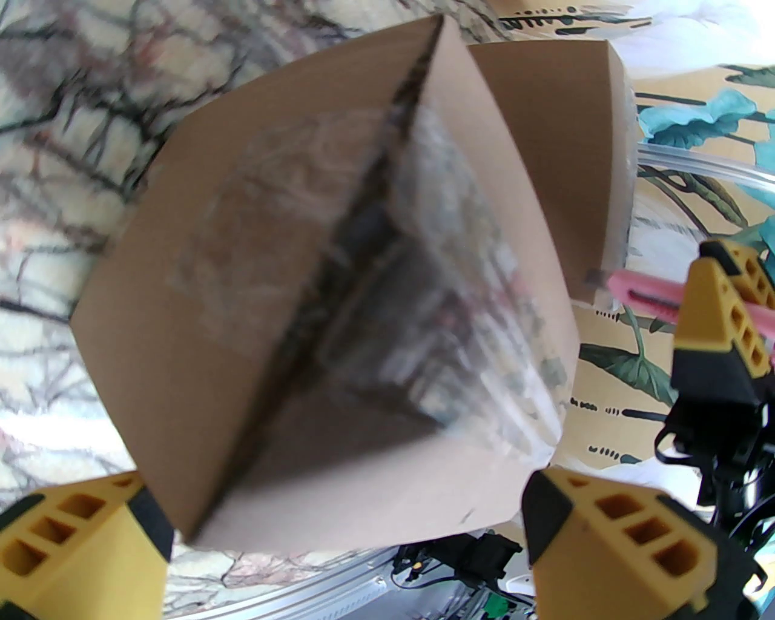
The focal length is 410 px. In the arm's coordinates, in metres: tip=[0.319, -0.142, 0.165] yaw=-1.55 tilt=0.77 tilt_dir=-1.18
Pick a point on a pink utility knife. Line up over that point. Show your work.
Pink utility knife: at (642, 296)
Going straight down, the gripper lands at: (139, 333)
Offset right in the picture ≈ 0.173 m
Offset up in the picture ≈ 0.030 m
Picture right, in the arm's axes = (cos(yaw), sin(yaw)) = (cos(-1.55), sin(-1.55)) = (0.021, -1.000)
Picture up, in the arm's axes = (-sin(yaw), cos(yaw)) = (1.000, 0.021)
Move = offset right × picture right + offset up × picture up = 0.173 × (0.021, -1.000) + 0.030 × (1.000, 0.021) = (0.034, -0.172) m
Goal = tip + move = (0.319, -0.142) + (0.034, -0.172) = (0.353, -0.314) m
Distance to move = √(0.034² + (-0.172)²) = 0.175 m
Lined up to begin with (within 0.02 m)? 0.175 ≥ 0.02, so no
